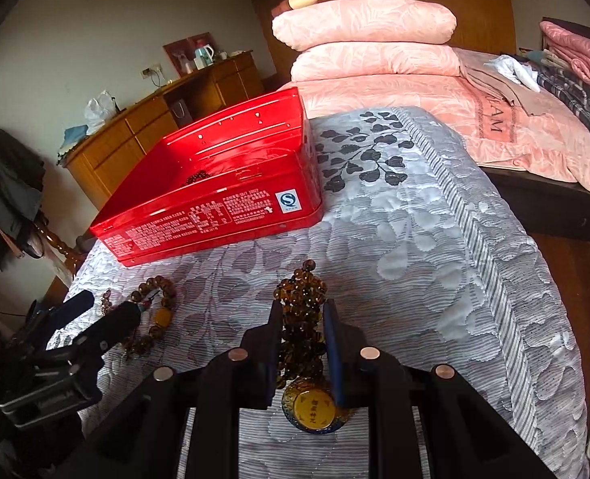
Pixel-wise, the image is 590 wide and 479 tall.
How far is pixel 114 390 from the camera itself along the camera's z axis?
5.53 inches

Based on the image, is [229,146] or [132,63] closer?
[229,146]

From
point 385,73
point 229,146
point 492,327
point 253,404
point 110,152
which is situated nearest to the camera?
point 253,404

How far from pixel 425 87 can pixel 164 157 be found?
2.330 feet

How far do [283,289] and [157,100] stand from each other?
1939 mm

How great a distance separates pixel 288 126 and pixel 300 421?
369 mm

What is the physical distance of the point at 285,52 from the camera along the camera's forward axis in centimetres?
314.0

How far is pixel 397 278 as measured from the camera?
150 mm

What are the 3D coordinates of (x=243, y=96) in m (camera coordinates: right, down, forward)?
(-0.556, -1.517, 2.281)

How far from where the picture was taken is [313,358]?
107 mm

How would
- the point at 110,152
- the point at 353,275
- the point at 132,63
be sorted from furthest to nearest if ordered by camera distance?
the point at 132,63 > the point at 110,152 > the point at 353,275

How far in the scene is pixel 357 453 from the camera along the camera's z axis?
0.086 m

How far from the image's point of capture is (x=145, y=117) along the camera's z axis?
1364 mm

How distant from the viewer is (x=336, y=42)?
666 mm

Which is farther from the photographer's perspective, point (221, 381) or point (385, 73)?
point (385, 73)

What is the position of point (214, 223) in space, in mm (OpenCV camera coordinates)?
(-67, -14, 200)

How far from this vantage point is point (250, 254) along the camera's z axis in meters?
0.204

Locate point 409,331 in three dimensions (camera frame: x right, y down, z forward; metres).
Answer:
(0.065, 0.052, 0.123)

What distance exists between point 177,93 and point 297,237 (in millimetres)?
2202

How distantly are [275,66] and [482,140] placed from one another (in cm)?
397.4

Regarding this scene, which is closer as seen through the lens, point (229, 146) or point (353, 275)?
point (353, 275)

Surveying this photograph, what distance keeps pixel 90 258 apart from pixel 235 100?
2379 millimetres

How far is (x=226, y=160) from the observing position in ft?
1.174
